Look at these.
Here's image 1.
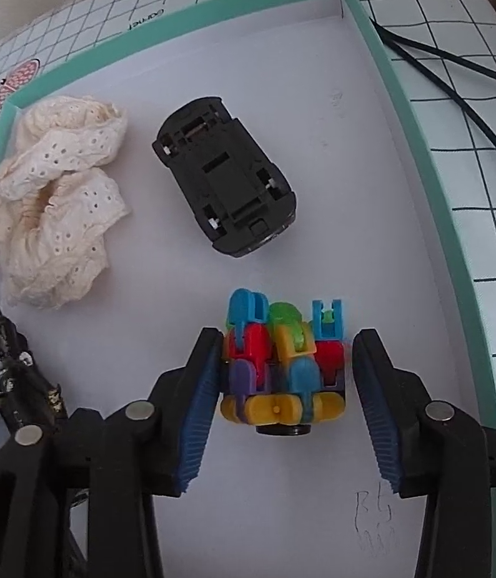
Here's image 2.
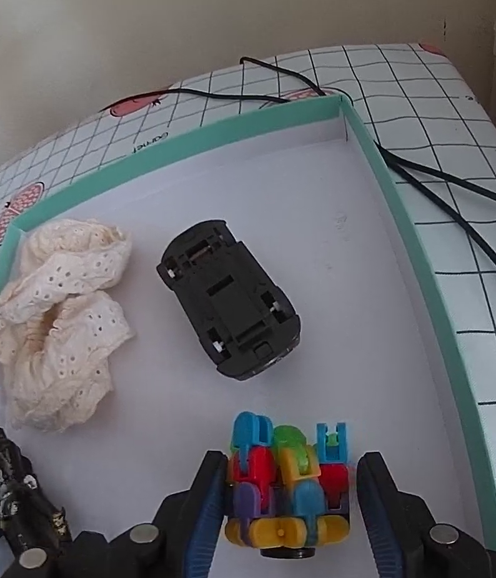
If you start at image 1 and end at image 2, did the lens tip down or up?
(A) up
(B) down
(A) up
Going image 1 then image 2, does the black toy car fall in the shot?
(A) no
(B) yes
(B) yes
